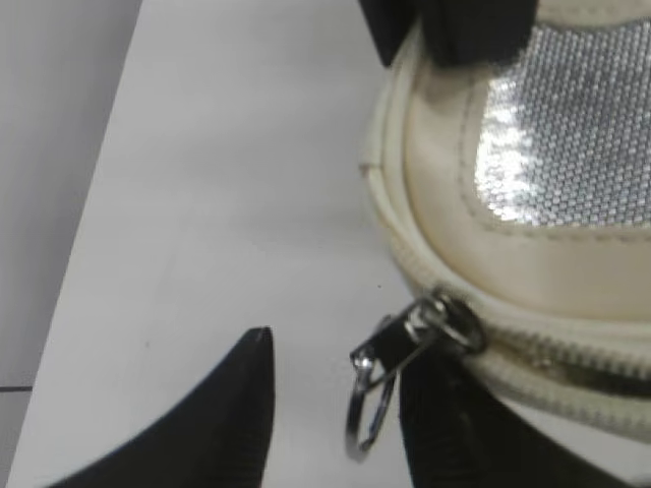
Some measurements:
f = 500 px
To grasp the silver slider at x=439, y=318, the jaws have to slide right.
